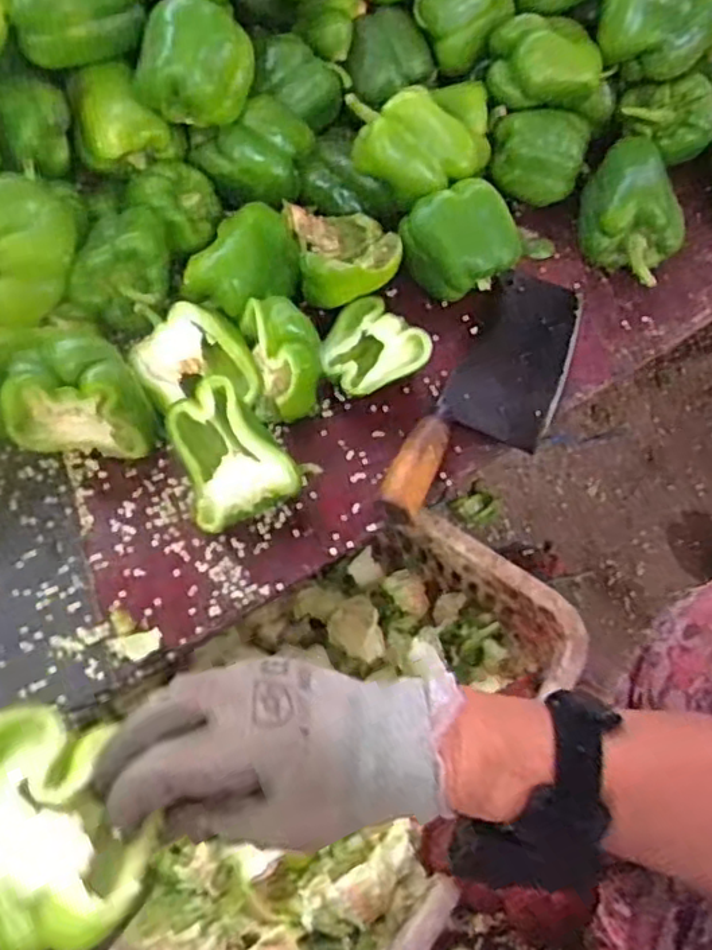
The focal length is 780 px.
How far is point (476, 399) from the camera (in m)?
0.616
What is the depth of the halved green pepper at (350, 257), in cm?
67.0
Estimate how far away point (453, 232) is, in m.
0.635
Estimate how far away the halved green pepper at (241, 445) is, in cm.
57.3
